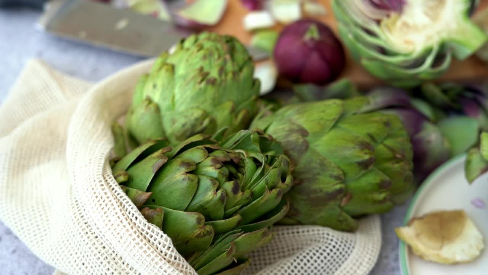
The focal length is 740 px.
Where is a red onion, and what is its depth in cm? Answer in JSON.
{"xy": [309, 53], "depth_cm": 54.9}
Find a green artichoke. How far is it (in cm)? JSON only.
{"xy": [341, 159], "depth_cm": 44.9}
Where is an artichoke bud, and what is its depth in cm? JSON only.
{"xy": [211, 194], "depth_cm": 39.8}
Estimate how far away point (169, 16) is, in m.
0.62
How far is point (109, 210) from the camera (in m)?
0.41
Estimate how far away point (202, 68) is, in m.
0.46
